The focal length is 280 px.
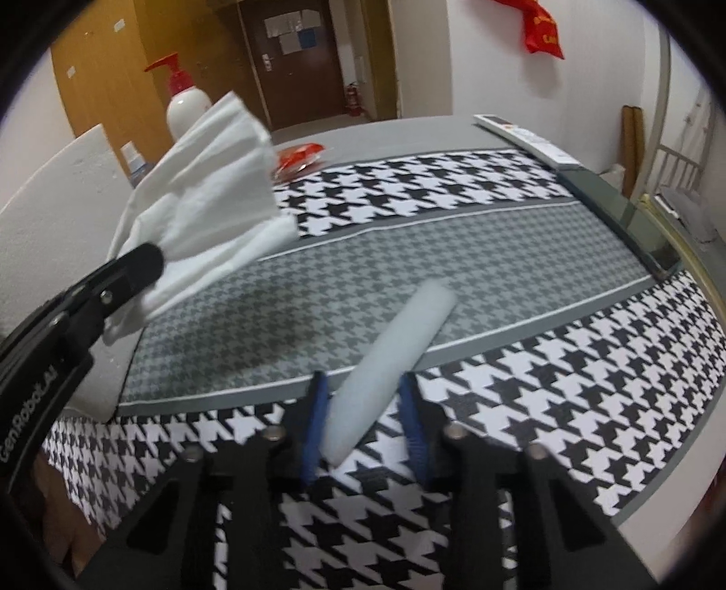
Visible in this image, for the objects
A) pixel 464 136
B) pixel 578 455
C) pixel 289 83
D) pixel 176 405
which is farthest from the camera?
pixel 289 83

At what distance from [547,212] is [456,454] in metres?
0.22

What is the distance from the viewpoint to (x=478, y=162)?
0.853 ft

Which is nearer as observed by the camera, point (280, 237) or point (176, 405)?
point (280, 237)

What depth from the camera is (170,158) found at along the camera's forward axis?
0.282 ft

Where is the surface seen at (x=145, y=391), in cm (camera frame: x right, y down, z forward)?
(-15.2, 5.8, 14.3)

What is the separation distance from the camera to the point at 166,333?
0.565 ft

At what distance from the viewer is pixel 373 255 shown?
186mm

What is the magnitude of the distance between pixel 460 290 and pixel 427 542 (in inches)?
5.37

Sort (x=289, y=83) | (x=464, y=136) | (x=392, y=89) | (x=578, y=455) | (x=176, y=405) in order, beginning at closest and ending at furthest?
1. (x=578, y=455)
2. (x=176, y=405)
3. (x=464, y=136)
4. (x=392, y=89)
5. (x=289, y=83)

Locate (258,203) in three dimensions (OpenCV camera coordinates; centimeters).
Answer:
(-4.1, -4.2, 9.9)

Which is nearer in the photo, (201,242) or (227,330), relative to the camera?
(201,242)

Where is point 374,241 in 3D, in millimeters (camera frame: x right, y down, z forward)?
(7, -48, 195)

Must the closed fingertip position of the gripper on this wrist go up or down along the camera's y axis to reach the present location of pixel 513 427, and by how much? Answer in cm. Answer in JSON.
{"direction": "down", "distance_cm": 1.9}

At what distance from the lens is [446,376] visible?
0.13m

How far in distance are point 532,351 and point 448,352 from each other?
4.8cm

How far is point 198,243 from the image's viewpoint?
0.338 ft

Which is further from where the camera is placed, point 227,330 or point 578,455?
point 227,330

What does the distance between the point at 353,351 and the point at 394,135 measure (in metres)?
0.33

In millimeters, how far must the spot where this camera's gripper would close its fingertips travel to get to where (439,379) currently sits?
36

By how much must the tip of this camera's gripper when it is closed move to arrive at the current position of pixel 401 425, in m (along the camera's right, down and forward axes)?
(0.015, 0.014, -0.017)

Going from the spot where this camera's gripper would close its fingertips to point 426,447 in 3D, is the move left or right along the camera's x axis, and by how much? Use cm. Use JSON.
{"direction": "right", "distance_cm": 1.8}

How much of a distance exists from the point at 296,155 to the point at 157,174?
0.21 m

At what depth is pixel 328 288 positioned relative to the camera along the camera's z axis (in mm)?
174

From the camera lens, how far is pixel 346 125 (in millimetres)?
2646

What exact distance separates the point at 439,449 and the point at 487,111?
4.666 feet

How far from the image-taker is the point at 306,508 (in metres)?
0.10
